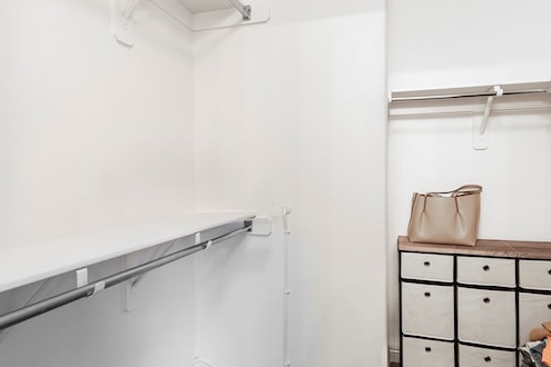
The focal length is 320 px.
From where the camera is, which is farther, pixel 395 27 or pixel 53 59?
pixel 395 27

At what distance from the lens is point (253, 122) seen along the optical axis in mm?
1614

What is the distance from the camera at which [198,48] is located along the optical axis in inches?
66.6

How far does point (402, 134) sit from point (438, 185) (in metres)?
0.40

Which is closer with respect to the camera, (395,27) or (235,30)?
(235,30)

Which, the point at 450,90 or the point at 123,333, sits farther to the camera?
the point at 450,90

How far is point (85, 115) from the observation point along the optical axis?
112 centimetres

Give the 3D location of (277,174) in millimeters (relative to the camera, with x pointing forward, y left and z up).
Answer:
(1584, -16, 48)

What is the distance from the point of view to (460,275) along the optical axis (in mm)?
1635

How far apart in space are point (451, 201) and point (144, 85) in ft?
5.47

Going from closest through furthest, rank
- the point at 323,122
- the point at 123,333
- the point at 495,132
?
the point at 123,333 → the point at 323,122 → the point at 495,132

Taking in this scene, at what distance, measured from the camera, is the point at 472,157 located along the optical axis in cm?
188

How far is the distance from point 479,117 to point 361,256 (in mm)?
1190

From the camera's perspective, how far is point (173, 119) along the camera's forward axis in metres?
1.55

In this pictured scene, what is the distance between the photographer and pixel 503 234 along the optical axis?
1.84 m

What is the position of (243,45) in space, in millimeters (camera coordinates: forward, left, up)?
(1624, 158, 705)

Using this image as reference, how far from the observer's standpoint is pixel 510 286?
1.56m

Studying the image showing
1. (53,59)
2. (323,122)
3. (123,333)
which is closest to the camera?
(53,59)

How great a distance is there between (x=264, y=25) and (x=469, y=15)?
1.30m

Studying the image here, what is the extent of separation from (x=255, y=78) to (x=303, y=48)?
0.28 meters

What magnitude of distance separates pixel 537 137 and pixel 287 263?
164 cm

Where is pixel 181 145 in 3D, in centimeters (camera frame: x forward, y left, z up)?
(161, 46, 19)

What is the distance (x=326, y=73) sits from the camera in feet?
4.93
